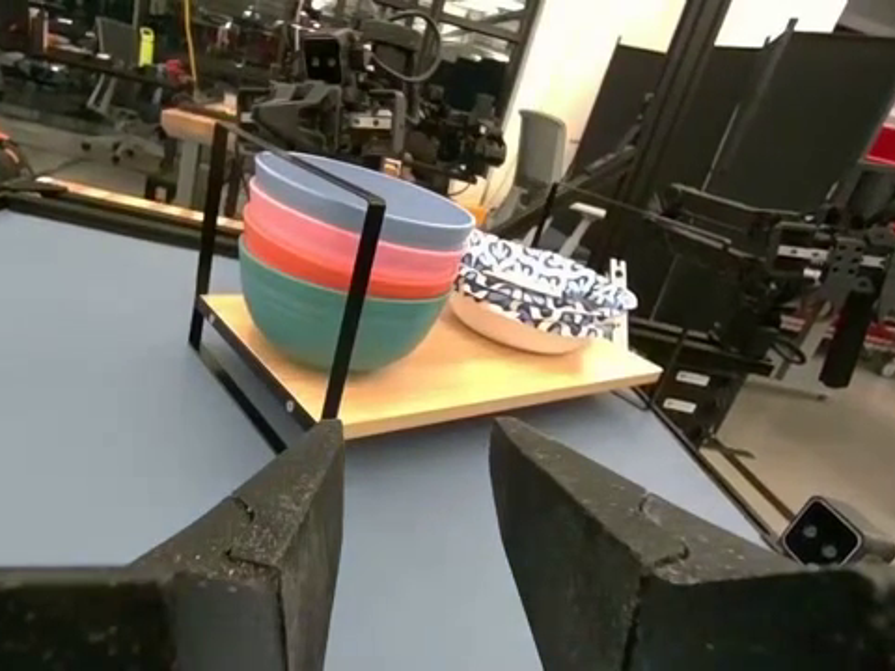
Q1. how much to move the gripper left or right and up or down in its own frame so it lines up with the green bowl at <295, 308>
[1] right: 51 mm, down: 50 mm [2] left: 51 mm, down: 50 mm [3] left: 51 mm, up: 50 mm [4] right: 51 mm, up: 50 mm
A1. 2

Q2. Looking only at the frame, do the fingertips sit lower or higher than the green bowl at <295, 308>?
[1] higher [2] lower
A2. 2

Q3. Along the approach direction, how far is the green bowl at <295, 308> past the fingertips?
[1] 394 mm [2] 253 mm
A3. 2

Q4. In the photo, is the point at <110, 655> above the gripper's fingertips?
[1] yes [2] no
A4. 2

